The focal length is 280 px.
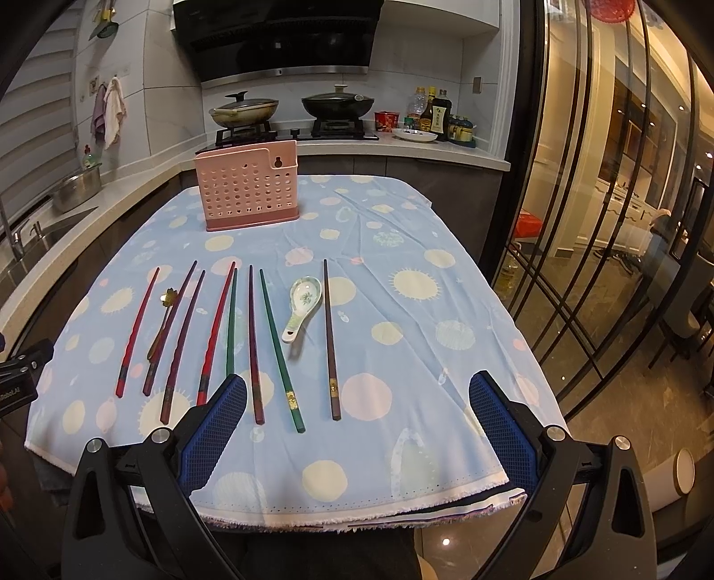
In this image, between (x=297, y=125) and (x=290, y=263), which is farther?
(x=297, y=125)

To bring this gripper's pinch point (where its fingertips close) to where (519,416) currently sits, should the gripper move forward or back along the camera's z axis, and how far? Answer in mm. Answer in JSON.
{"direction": "back", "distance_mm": 52}

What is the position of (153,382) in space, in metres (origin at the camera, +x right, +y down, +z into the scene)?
(-0.213, 0.085, 0.219)

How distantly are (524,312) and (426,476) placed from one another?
1.071 m

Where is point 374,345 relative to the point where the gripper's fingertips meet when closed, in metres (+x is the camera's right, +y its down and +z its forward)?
(0.015, 0.010, 0.155)

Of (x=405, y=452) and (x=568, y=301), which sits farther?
(x=568, y=301)

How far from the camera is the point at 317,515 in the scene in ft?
0.511

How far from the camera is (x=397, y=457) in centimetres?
19.3

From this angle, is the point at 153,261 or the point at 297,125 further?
the point at 297,125

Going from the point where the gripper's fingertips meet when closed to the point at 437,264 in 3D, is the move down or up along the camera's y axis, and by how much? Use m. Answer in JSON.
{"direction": "up", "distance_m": 0.090}

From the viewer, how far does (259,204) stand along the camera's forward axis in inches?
17.84

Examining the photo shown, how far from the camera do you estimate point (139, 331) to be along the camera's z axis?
26.7 cm

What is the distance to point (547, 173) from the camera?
2.617 ft

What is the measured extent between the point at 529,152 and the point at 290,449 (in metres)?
1.201

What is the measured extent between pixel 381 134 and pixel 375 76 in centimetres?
45.3

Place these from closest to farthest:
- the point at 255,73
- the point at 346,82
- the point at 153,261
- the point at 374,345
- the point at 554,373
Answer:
1. the point at 374,345
2. the point at 153,261
3. the point at 554,373
4. the point at 255,73
5. the point at 346,82

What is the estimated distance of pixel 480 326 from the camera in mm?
310

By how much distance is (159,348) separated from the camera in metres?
0.250

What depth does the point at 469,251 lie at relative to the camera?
1225mm

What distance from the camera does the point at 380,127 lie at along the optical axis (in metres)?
1.188

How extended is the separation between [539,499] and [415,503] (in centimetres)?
16.2

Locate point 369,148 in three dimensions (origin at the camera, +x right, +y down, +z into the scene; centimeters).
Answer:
(3.6, -53.5, 87.2)

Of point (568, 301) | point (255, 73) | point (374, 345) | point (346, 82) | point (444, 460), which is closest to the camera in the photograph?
point (444, 460)

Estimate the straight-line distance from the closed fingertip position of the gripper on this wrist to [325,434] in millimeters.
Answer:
111

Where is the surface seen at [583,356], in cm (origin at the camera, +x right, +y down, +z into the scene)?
(73.9, 18.6, 67.8)

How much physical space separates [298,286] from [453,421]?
23.0 cm

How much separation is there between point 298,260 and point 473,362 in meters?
0.270
